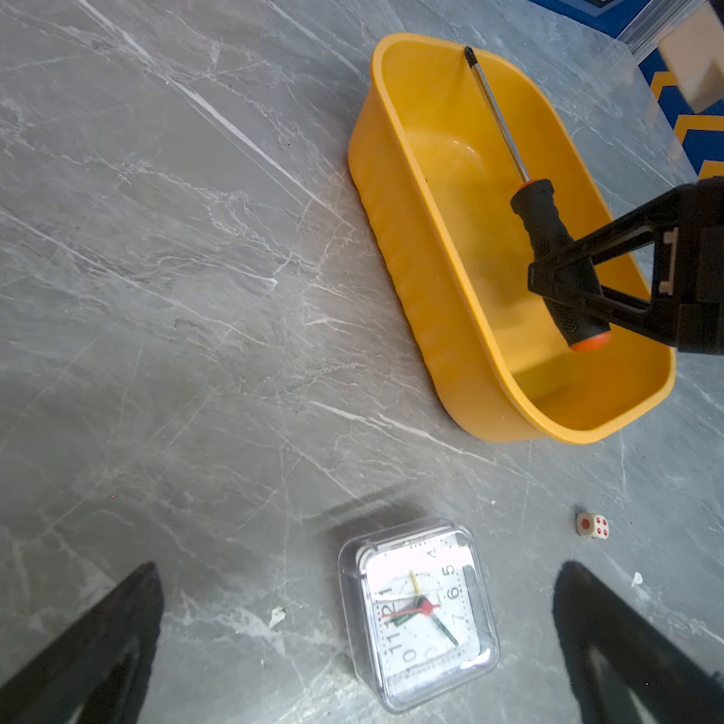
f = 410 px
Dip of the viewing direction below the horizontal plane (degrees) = 58
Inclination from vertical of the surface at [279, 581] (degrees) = 90
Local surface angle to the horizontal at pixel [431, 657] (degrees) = 13
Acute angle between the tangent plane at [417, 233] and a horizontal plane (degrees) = 86
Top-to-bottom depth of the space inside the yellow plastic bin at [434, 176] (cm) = 5.9
